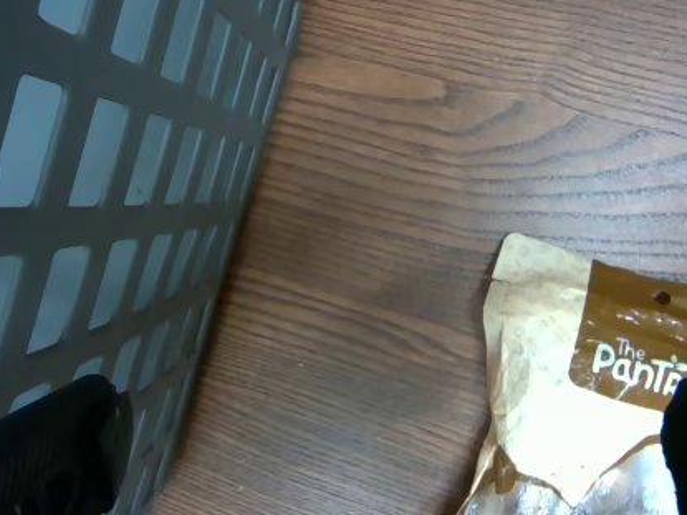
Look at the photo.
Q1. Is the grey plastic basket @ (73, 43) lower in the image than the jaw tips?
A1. No.

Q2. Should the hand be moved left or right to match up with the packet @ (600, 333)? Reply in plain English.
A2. Right!

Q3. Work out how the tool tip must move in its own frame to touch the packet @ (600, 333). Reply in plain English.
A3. Move 0.100 m right, 0.080 m down and 0.123 m forward.

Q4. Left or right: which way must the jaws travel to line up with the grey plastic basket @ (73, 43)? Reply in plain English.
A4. My answer: left.

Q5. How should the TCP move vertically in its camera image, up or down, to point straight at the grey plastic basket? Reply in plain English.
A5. Needs to go up.

